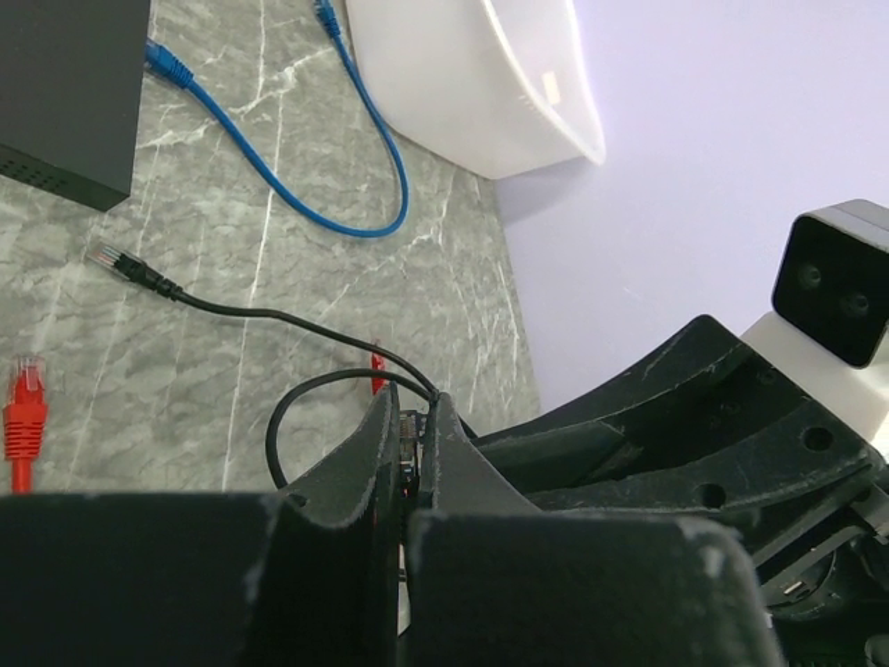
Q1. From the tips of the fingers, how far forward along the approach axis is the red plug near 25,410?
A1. ~34 millimeters

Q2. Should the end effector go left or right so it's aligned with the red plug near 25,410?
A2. left

